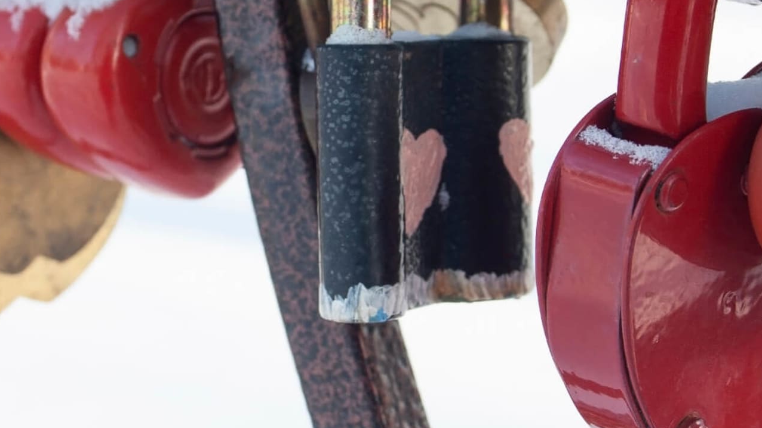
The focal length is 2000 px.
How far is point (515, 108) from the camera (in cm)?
37.5
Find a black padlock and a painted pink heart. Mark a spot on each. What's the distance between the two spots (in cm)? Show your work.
Black padlock: at (413, 114), depth ≈ 36.4 cm
Painted pink heart: at (420, 174), depth ≈ 36.6 cm
Offset across the image ≈ 1.1 cm
Depth offset = 36.6 − 36.4 = 0.2 cm
Total distance = √(offset across the image² + depth offset²) = √(1.1² + 0.2²) = 1.1 cm
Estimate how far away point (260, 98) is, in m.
0.39
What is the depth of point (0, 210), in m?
0.47
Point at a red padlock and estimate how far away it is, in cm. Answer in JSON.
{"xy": [138, 44], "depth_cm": 41.7}
